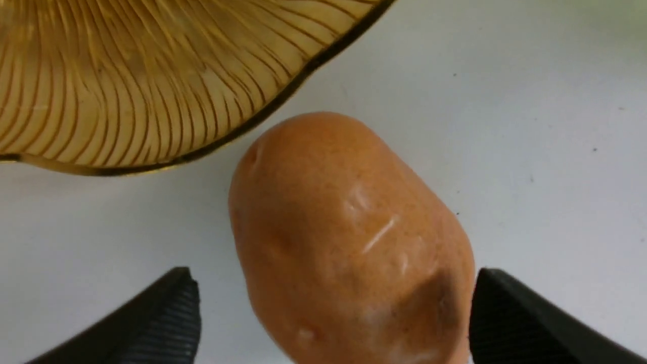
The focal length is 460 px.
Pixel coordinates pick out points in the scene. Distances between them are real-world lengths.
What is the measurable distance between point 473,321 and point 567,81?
93mm

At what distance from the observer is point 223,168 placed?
0.17m

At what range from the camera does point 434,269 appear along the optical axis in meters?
0.12

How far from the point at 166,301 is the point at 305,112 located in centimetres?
8.9

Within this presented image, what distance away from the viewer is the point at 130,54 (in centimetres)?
14.8

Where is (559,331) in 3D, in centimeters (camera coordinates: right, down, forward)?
(4.3, 2.7, 8.4)

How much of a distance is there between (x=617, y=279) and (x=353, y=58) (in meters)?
0.13

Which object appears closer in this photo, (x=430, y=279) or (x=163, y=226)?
(x=430, y=279)

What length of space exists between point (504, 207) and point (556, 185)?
0.064ft

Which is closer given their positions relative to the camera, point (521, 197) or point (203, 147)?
point (203, 147)

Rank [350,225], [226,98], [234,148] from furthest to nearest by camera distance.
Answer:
[234,148]
[226,98]
[350,225]

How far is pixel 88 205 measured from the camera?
0.18 meters

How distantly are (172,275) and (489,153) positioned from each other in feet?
0.38

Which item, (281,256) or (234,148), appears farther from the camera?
(234,148)

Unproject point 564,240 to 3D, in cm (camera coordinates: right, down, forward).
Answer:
(9.0, 2.0, 17.2)

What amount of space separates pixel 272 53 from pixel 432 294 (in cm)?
8.1

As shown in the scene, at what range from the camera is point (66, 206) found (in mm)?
178

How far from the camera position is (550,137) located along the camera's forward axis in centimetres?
16.2

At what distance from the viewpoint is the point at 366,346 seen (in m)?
0.11

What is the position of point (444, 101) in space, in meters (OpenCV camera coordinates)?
(0.042, -0.030, 0.161)

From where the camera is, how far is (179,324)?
104 mm

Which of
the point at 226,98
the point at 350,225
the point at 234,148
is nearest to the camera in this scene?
the point at 350,225

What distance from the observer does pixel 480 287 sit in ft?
0.37
